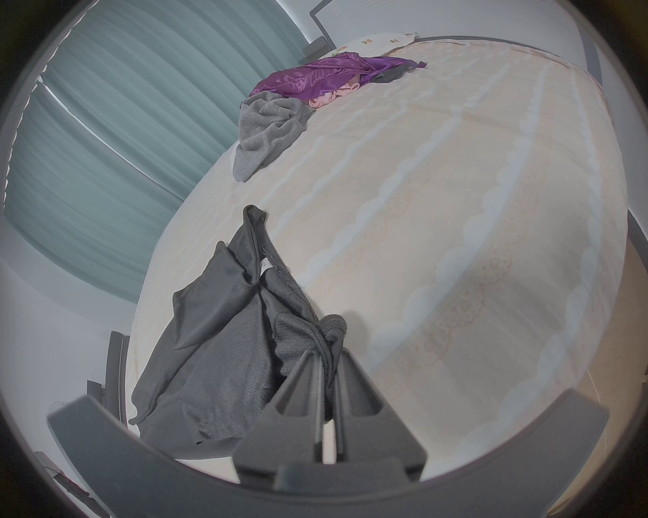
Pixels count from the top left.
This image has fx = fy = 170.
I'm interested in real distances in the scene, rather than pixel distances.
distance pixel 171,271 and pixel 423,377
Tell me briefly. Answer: Best guess: 0.54 meters.
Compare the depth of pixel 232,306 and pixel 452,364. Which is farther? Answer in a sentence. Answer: The more distant is pixel 232,306.
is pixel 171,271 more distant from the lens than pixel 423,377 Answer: Yes.
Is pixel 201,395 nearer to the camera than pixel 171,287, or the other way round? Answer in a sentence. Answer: Pixel 201,395 is the nearer one.
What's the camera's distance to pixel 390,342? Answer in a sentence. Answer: I'd say 0.09 meters.
